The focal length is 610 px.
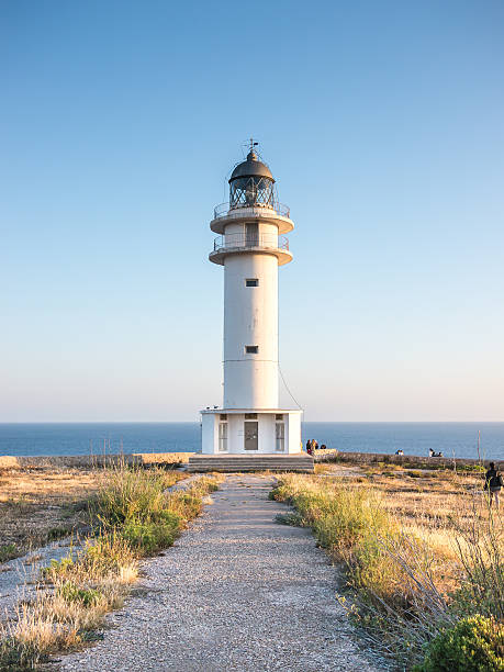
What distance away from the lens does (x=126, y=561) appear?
795cm

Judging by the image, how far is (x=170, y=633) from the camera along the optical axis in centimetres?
560

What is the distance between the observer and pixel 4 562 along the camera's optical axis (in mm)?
8969

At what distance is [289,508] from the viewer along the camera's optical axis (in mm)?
14516

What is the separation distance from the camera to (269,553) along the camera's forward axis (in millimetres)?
9344

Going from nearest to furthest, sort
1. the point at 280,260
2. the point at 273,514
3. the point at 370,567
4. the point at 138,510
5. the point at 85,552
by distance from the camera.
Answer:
the point at 370,567 < the point at 85,552 < the point at 138,510 < the point at 273,514 < the point at 280,260

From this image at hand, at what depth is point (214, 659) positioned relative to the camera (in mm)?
4934

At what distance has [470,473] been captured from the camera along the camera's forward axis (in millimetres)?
29125

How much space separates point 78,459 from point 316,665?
114 ft

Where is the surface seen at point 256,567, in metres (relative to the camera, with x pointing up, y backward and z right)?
(-3.21, -8.45, 0.06)

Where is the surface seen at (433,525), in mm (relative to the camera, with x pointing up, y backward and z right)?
(-3501, -11234, 3348)

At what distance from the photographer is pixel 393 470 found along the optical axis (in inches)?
1224

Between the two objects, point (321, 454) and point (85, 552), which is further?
point (321, 454)

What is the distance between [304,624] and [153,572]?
9.15 ft

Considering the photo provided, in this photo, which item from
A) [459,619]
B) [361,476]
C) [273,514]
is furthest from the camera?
[361,476]

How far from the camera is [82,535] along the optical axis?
1094 cm

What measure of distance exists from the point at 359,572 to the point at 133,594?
8.50ft

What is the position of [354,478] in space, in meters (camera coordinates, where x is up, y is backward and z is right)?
(-5.55, -23.72, 3.98)

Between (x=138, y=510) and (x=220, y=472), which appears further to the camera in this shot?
(x=220, y=472)

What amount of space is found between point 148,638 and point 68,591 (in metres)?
1.17

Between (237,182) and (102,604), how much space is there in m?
27.5

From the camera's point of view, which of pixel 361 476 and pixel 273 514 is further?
pixel 361 476

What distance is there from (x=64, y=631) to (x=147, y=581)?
7.26 ft
